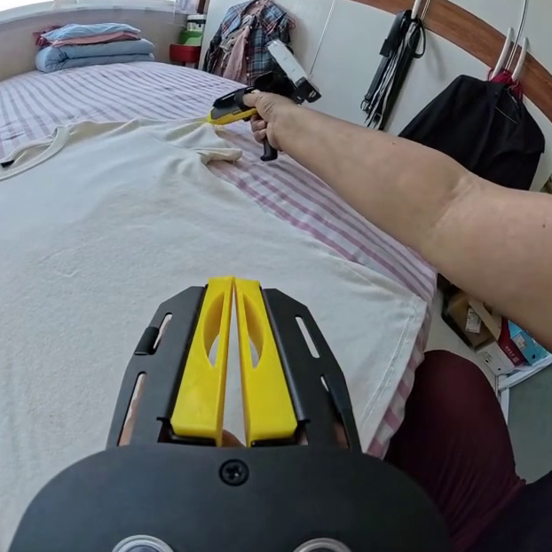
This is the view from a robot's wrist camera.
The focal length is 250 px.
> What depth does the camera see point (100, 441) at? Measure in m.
That's 0.112 m.
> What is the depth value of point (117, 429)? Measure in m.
Looks like 0.053 m.
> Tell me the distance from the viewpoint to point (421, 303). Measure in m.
Around 0.278 m.
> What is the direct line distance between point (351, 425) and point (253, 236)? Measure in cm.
Straight line: 22.9 cm.
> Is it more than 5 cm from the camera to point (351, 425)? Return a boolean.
True
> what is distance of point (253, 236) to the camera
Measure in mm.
About 272 mm from the camera.
